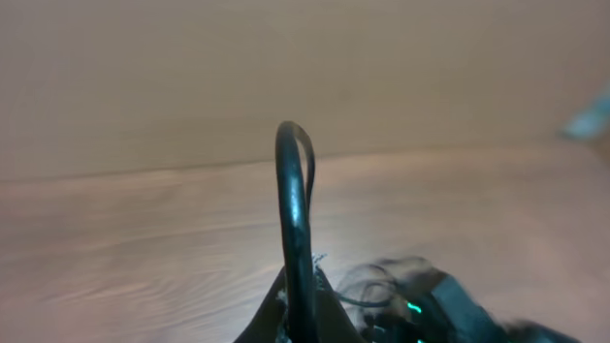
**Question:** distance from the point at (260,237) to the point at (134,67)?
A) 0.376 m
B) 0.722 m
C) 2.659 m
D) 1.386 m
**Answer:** A

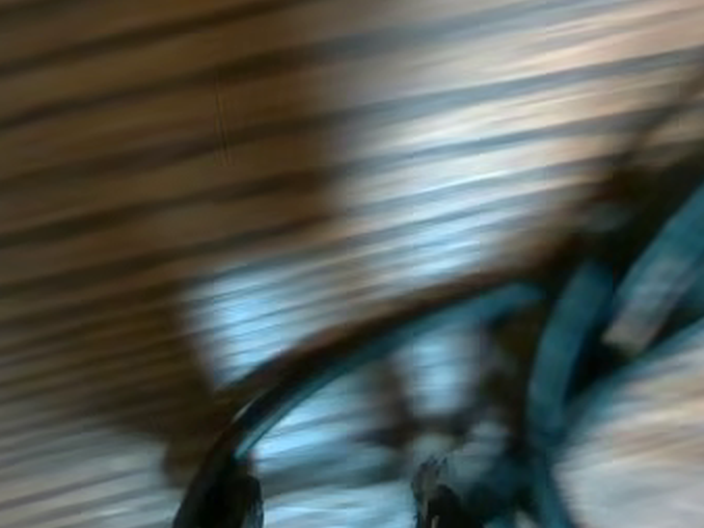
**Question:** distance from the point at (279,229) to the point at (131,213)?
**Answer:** 0.016 m

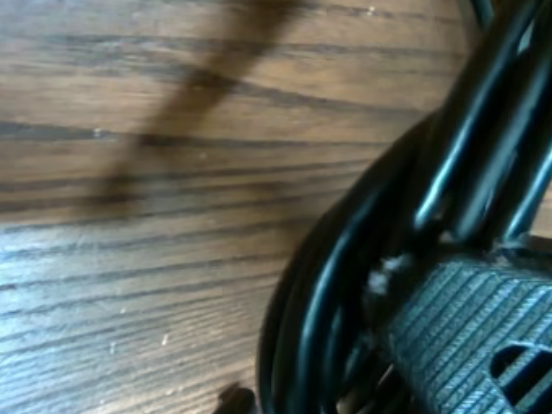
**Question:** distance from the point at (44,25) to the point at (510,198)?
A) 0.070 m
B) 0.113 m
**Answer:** A

